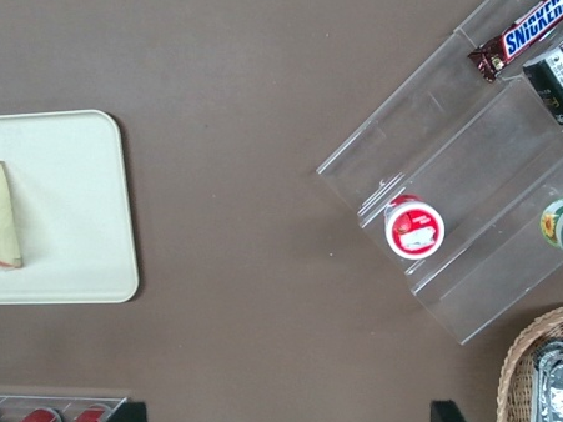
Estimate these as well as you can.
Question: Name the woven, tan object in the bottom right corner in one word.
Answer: Basket

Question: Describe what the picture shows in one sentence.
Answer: A brown-grey tabletop seen from above holds a white tray on the left, a clear divided rack with a Snickers bar and other small packaged items on the right, and part of a wicker basket in the lower right corner.

Question: Determine the distance from the tray located at x=74, y=176 to point x=54, y=326. Reply in plain English.
Answer: Approximately 21.5 centimetres.

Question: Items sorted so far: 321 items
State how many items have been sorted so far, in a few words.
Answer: 321 items

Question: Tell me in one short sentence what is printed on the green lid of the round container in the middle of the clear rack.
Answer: The lid of that container is red and white, not green.

